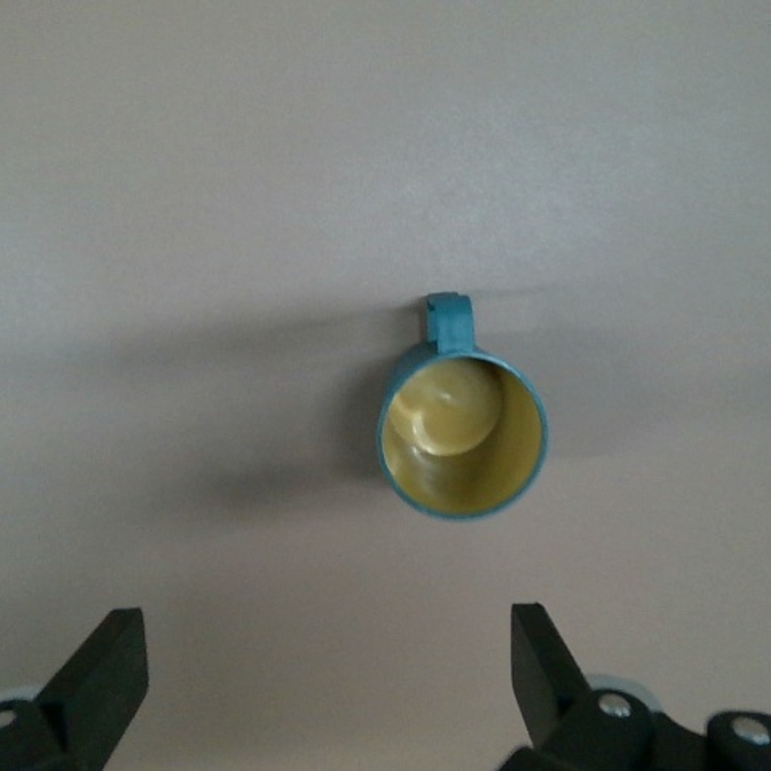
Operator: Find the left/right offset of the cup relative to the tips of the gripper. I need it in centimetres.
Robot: The left/right displacement of the cup relative to the tool tip is 6.9 centimetres to the right.
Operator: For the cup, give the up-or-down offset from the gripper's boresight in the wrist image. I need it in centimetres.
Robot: In the tool frame, the cup's up/down displacement from the approach line is 1.3 centimetres up.
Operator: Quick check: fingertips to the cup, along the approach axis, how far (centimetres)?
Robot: In the pointing direction, the distance still to close between the jaws and the cup is 22.3 centimetres.
